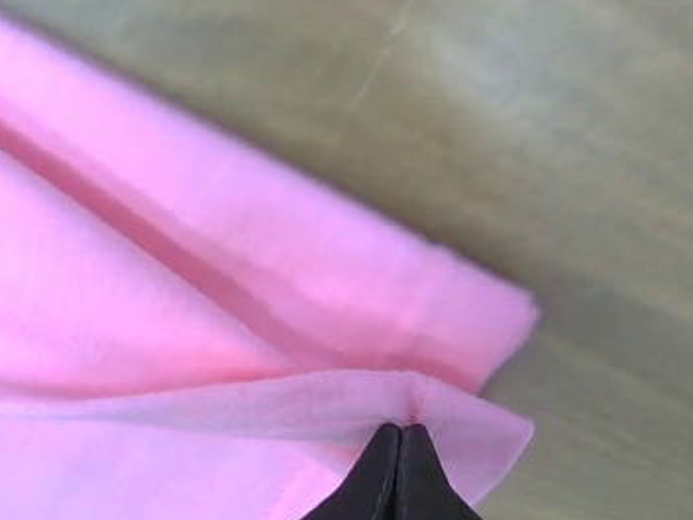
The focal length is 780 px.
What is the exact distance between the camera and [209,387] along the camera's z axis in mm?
162

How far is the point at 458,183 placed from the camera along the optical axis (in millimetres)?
158

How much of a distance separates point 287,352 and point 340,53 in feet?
0.20

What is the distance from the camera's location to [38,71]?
15.1 centimetres

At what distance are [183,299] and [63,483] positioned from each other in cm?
5.3

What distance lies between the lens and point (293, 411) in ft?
0.53

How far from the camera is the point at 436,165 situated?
15.7 centimetres

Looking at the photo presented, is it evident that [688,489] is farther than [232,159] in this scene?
Yes

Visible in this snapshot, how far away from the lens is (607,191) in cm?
15.8

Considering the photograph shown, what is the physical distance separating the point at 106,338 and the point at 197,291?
2.0 centimetres

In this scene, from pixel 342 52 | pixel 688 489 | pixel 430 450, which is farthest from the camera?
pixel 688 489

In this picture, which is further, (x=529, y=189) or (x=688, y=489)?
(x=688, y=489)

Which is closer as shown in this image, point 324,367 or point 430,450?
point 430,450

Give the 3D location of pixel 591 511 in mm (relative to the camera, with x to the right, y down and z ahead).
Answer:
(60, 62, 182)

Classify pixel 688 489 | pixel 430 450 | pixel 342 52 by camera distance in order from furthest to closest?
pixel 688 489, pixel 342 52, pixel 430 450

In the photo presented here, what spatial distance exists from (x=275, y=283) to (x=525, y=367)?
5.8 centimetres

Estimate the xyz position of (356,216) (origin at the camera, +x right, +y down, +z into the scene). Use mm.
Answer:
(2, -8, 157)

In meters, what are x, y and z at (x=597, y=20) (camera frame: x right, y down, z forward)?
(0.048, -0.046, 0.149)

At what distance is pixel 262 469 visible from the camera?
171 millimetres

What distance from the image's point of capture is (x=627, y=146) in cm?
15.6

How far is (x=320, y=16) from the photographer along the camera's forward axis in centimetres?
14.9

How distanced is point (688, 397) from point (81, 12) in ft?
0.49

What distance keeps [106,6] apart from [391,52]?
52 millimetres
